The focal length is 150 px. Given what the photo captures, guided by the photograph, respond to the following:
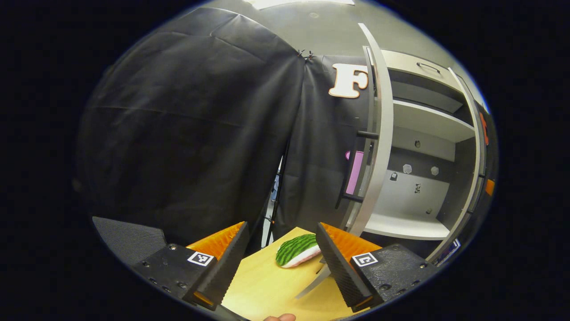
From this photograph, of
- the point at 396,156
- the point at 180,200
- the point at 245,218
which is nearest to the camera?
the point at 180,200

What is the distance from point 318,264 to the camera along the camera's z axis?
45.0 cm

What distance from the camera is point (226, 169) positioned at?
1.605ft

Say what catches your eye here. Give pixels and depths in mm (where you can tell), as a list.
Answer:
- cabinet (418, 147)
- watermelon-patterned coaster (297, 249): 419 mm
- wooden table (262, 290)

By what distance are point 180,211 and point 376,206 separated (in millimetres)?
783

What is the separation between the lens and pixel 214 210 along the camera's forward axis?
1.514 ft

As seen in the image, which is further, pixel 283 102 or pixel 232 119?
pixel 283 102

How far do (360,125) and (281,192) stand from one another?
58.3cm

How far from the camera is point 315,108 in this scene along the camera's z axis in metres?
0.756

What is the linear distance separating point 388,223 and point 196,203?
660mm

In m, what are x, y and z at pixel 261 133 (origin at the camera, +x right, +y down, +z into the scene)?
(-0.100, -0.146, 0.591)

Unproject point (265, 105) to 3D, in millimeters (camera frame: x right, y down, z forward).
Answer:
(-85, -287, 574)

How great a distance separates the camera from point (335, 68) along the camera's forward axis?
68.9 cm

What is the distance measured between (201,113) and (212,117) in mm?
44

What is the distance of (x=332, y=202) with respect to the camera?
0.687 meters

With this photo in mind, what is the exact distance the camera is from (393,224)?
335 mm

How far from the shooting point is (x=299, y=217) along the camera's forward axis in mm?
798

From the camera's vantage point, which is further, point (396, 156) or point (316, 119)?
point (316, 119)
